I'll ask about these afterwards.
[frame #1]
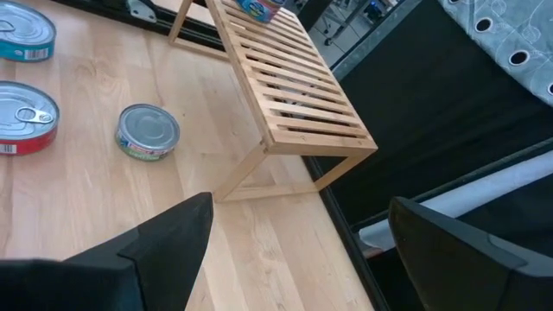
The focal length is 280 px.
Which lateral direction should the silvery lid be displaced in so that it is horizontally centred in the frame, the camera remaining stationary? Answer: Right.
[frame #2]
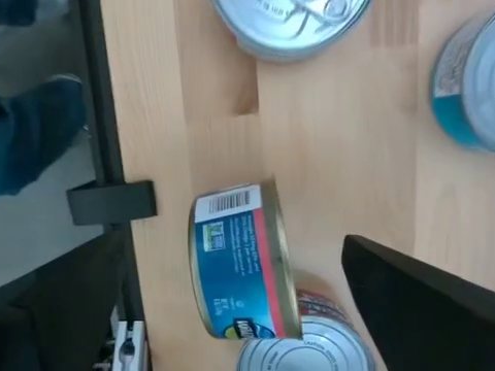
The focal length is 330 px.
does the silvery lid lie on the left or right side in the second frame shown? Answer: Right.
